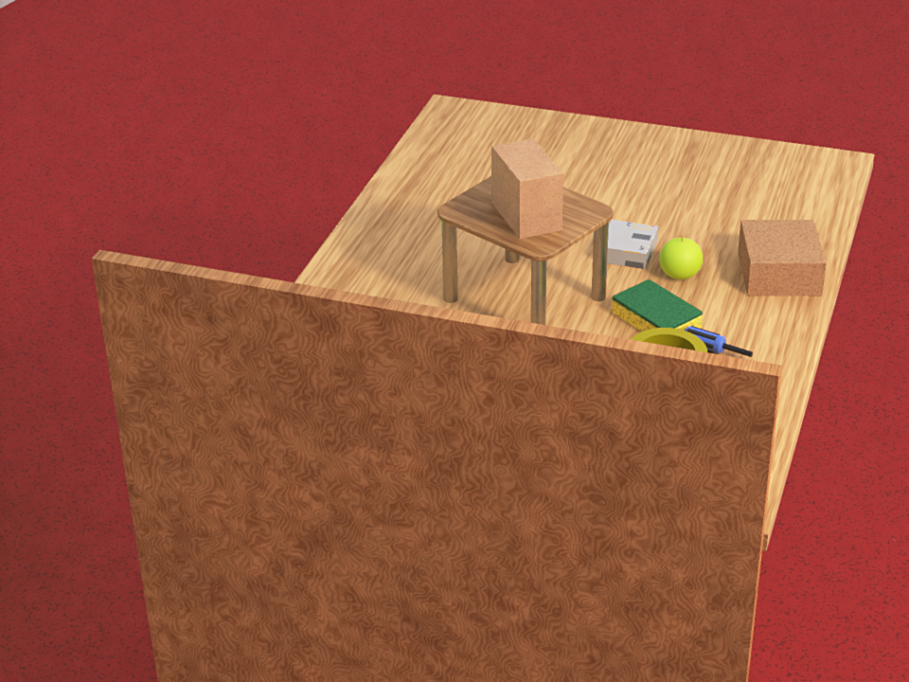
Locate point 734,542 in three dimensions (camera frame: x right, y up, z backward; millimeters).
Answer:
(309, -222, -1954)

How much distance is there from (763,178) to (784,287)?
347 millimetres

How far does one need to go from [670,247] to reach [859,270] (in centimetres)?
178.7

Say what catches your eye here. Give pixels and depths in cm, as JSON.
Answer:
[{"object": "box", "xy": [631, 243], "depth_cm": 264.0}]

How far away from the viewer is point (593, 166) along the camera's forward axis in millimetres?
2895

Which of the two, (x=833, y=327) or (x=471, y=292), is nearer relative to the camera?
(x=471, y=292)

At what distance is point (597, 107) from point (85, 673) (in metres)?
2.425

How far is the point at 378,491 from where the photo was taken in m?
2.083

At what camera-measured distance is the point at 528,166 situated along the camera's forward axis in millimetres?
2408

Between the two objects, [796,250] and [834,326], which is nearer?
[796,250]

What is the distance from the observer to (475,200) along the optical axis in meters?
2.516

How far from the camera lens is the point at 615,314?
253.1cm

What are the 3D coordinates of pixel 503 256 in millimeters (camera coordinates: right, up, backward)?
(74, 128, -2671)

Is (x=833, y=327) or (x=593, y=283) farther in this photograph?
(x=833, y=327)

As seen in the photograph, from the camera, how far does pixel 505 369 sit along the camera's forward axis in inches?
75.69

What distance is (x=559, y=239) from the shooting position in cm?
242.5

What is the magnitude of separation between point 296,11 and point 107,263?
363.6cm

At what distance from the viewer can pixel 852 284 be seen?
419.2cm
